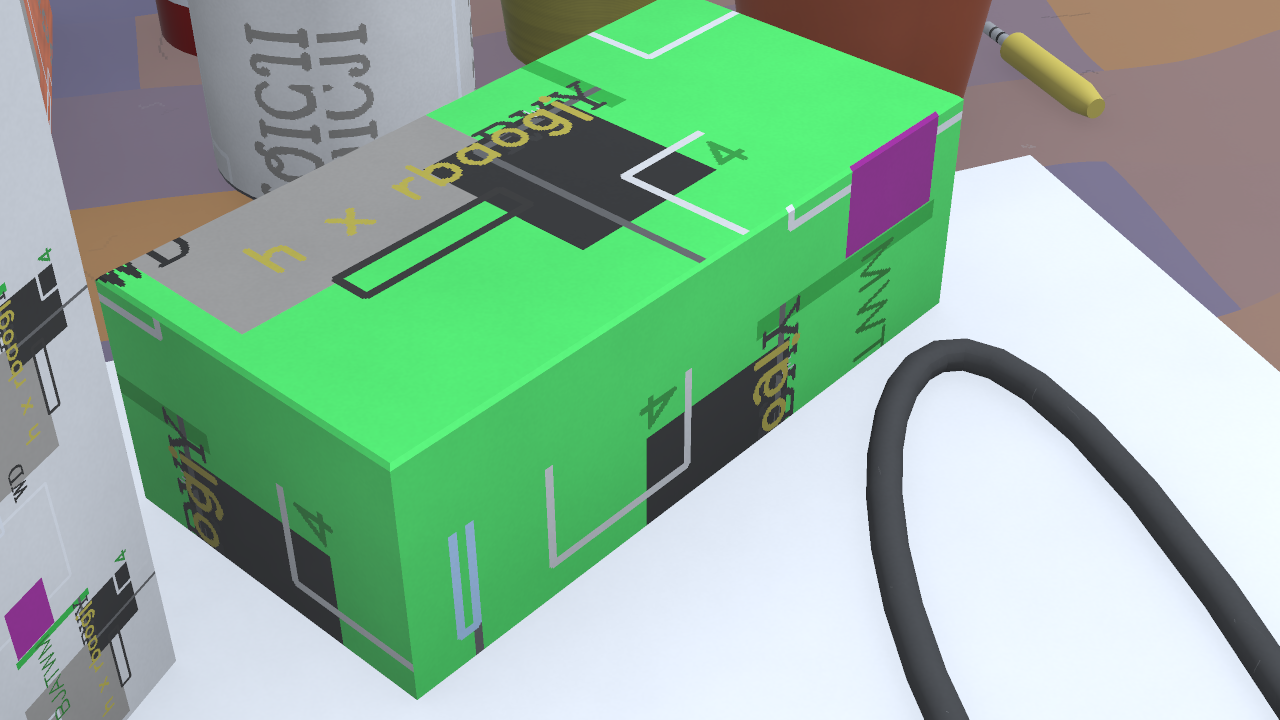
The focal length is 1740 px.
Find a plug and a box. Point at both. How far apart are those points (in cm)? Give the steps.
Plug: at (1047, 72), depth ≈ 46.3 cm
Box: at (528, 321), depth ≈ 29.1 cm
Offset in the image plane ≈ 14.5 cm
Depth offset = 46.3 - 29.1 = 17.2 cm
Straight-line distance = sqrt(offset in the image plane^2 + depth offset^2) = sqrt(14.5^2 + 17.2^2) = 22.5 cm
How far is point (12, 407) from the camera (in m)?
0.24
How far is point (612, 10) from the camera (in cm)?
46.1
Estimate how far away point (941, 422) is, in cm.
35.2
